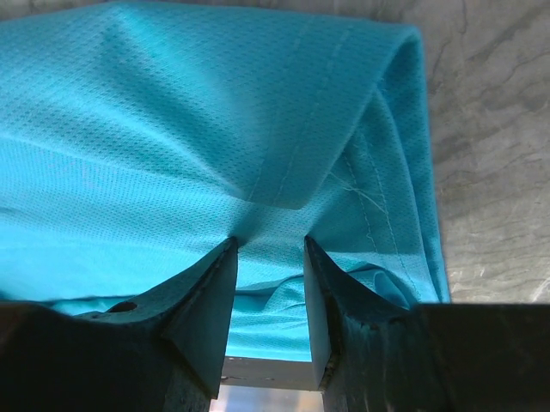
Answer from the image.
**What depth does the camera see the surface at [71, 305] at? Report lengths in millimetres. A rough figure will do.**
246

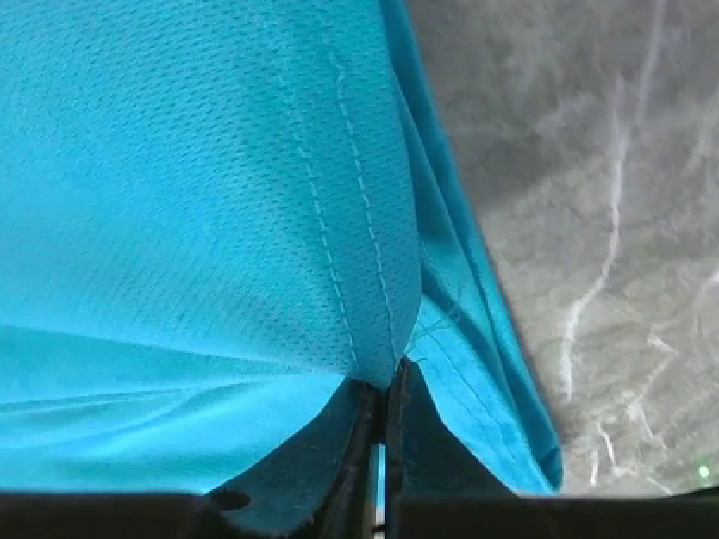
**What depth does the camera see the surface at [178, 481] at? Report lengths in millimetres. A rough figure will do.**
241

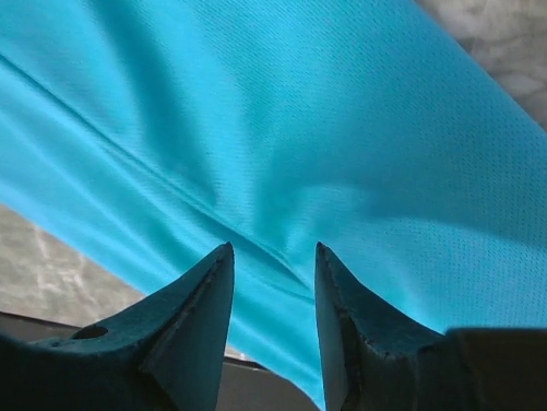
**What depth does the camera see the surface at [491, 36] at? Report lengths in millimetres. A rough figure will do.**
114

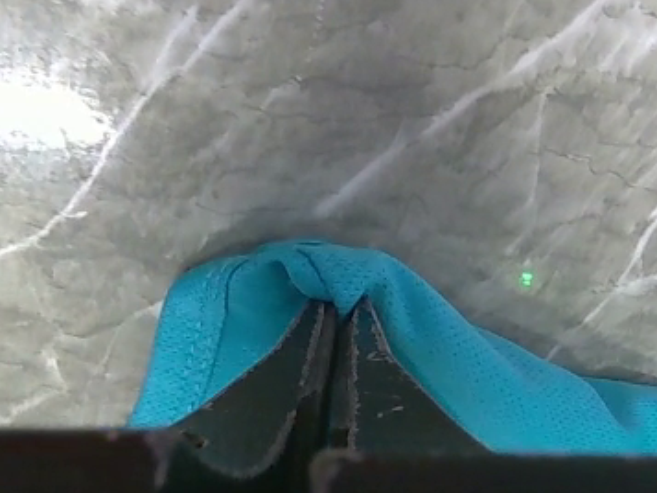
**What depth does the camera see the surface at [164, 124] at? Report lengths in millimetres. A rough figure will do.**
144

